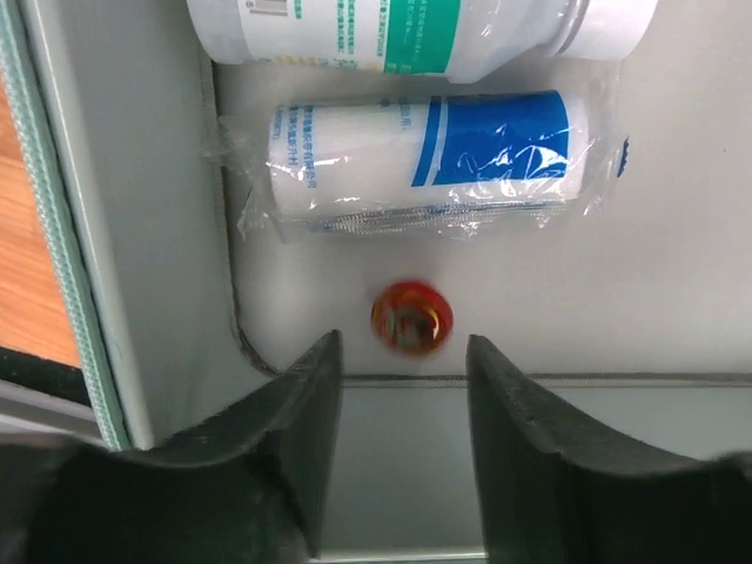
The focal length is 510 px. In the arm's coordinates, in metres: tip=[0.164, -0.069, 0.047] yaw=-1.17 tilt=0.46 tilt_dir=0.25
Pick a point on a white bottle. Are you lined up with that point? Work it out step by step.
White bottle: at (449, 38)
Where the gripper would land: (398, 303)
Offset right in the picture ≈ 0.008 m
Offset up in the picture ≈ 0.081 m
Picture right, in the arm's axes = (cos(yaw), sin(yaw)) = (cos(-1.17), sin(-1.17)) = (0.390, -0.921)
Picture up, in the arm's axes = (-sin(yaw), cos(yaw)) = (0.921, 0.390)
Move = offset right × picture right + offset up × picture up = 0.008 × (0.390, -0.921) + 0.081 × (0.921, 0.390) = (0.078, 0.024) m
Goal = tip + move = (0.164, -0.069) + (0.078, 0.024) = (0.242, -0.045) m
Length of the move = √(0.078² + 0.024²) = 0.082 m
Lined up (within 0.02 m)? 0.082 ≥ 0.02, so no
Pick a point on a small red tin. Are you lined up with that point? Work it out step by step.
Small red tin: at (411, 310)
Where the gripper would land: (398, 303)
Offset right in the picture ≈ 0.004 m
Offset up in the picture ≈ -0.003 m
Picture right, in the arm's axes = (cos(yaw), sin(yaw)) = (cos(-1.17), sin(-1.17)) = (0.390, -0.921)
Picture up, in the arm's axes = (-sin(yaw), cos(yaw)) = (0.921, 0.390)
Move = offset right × picture right + offset up × picture up = 0.004 × (0.390, -0.921) + (-0.003) × (0.921, 0.390) = (-0.001, -0.005) m
Goal = tip + move = (0.164, -0.069) + (-0.001, -0.005) = (0.163, -0.074) m
Length of the move = √((-0.001)² + (-0.005)²) = 0.005 m
Lined up (within 0.02 m)? 0.005 < 0.02, so yes
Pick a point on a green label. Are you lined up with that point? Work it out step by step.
Green label: at (408, 61)
Where the gripper would land: (398, 303)
Offset right in the picture ≈ 0.000 m
Offset up in the picture ≈ 0.076 m
Picture right, in the arm's axes = (cos(yaw), sin(yaw)) = (cos(-1.17), sin(-1.17)) = (0.390, -0.921)
Picture up, in the arm's axes = (-sin(yaw), cos(yaw)) = (0.921, 0.390)
Move = offset right × picture right + offset up × picture up = 0.000 × (0.390, -0.921) + 0.076 × (0.921, 0.390) = (0.070, 0.030) m
Goal = tip + move = (0.164, -0.069) + (0.070, 0.030) = (0.234, -0.039) m
Length of the move = √(0.070² + 0.030²) = 0.076 m
Lined up (within 0.02 m)? 0.076 ≥ 0.02, so no
